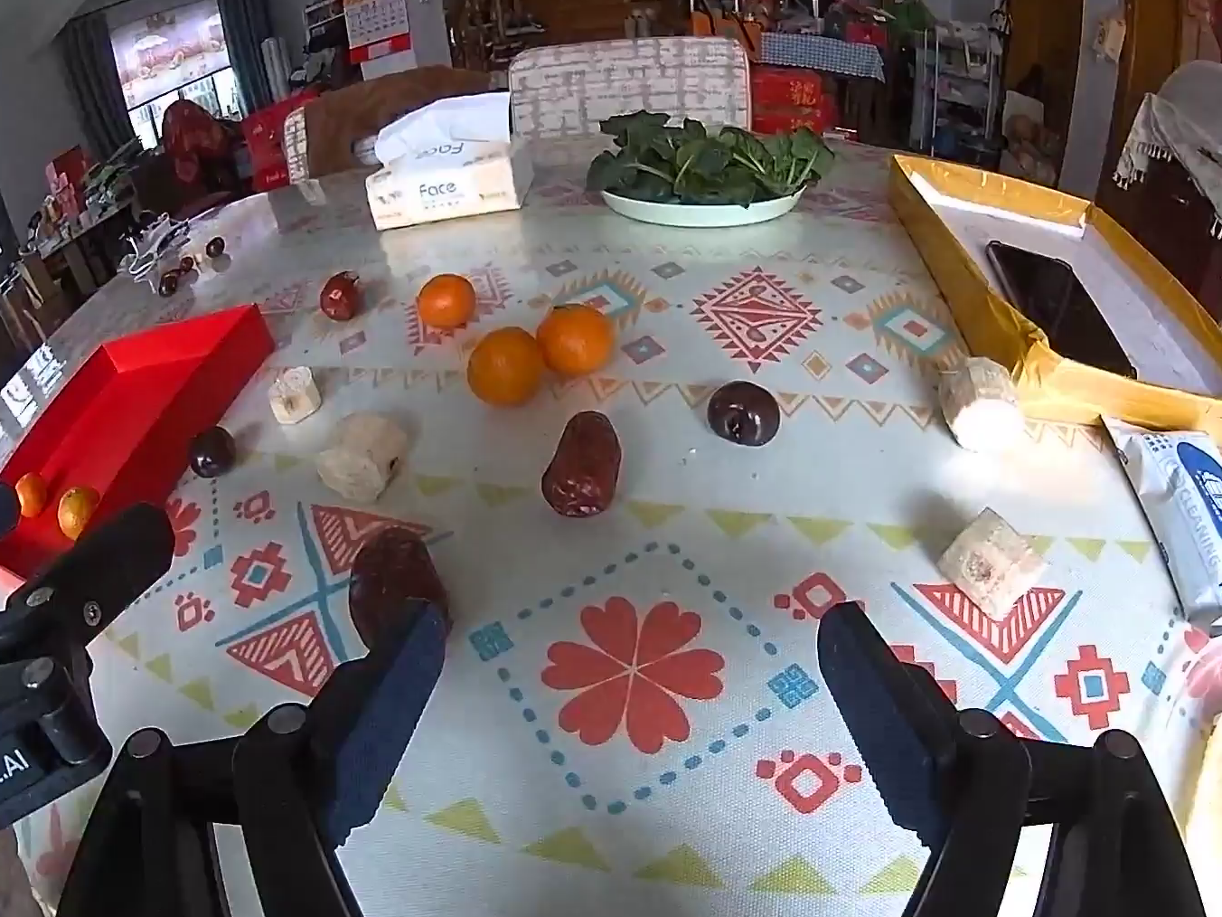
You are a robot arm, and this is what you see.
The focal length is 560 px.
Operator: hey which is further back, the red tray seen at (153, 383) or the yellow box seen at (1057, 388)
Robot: red tray
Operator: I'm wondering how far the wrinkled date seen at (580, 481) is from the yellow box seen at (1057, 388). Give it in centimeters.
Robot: 22.0
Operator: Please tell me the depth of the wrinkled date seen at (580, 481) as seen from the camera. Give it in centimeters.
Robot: 19.2
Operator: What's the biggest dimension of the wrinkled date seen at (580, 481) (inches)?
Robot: 1.6
